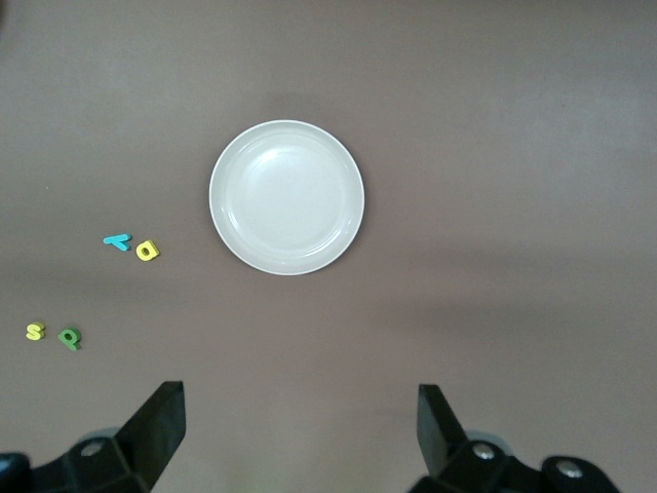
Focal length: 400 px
[request] Next, the distance between the surface at (482, 205) and the surface at (335, 443). Reply in plain English.
[reply] Around 42.0cm, point to point.
[request] Next, the distance between the surface at (566, 278) and the surface at (418, 79). Reply in plain English.
[reply] Around 34.1cm, point to point.
[request] Next, the distance between the surface at (222, 230) and the surface at (507, 425). Reply in plain English.
[reply] Around 51.5cm, point to point.
